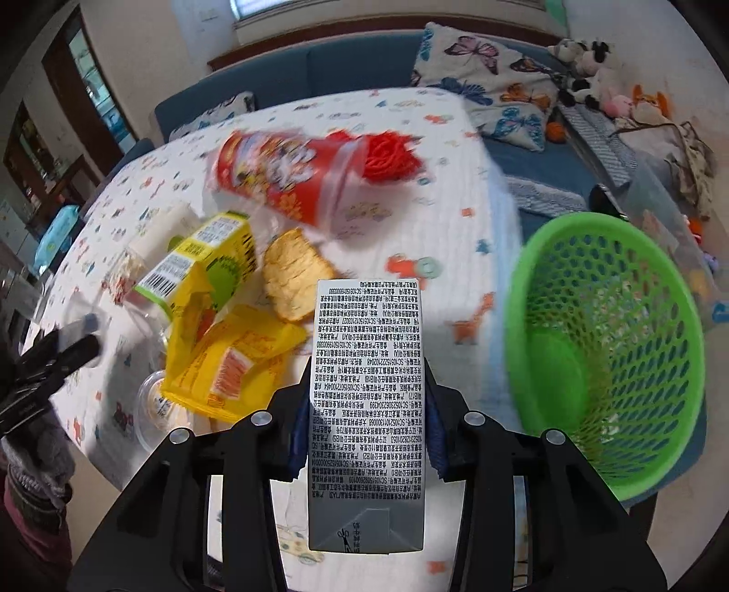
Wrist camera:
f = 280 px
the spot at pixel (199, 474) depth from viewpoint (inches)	2.2
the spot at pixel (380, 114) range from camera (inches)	15.0
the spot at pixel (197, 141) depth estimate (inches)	18.9
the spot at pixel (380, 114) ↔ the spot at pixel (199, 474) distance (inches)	18.6
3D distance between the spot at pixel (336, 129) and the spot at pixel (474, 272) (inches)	12.3
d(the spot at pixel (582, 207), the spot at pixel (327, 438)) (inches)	34.2
